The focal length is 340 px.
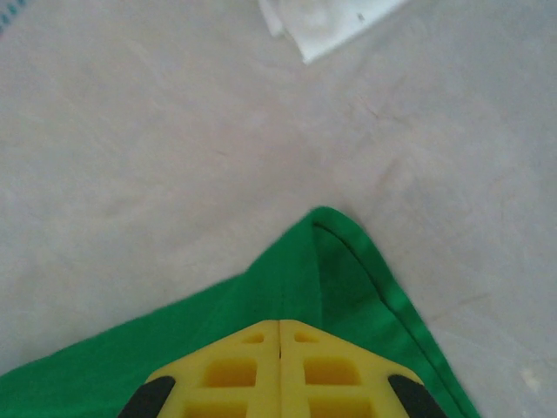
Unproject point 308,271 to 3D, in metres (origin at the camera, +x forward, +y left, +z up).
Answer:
(0.161, -0.016, -0.029)

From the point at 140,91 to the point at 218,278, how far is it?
0.131 m

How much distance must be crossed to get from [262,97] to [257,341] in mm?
142

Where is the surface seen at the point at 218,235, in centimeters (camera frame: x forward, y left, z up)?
(20.0, 3.3, -1.5)

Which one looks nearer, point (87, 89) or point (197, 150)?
point (197, 150)

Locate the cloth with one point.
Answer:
(218, 331)

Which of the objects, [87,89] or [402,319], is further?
[87,89]

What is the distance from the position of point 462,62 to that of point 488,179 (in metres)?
0.053

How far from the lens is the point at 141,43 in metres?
0.221

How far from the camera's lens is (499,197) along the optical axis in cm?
14.4

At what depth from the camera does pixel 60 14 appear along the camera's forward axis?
0.824 feet

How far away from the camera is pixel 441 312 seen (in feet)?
0.505

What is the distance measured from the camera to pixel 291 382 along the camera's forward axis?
6.1cm

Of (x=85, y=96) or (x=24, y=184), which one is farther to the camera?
(x=24, y=184)

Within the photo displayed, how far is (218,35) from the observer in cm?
19.8

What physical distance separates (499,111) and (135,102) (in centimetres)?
20.5

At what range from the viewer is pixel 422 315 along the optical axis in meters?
0.157

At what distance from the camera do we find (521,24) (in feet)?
0.460
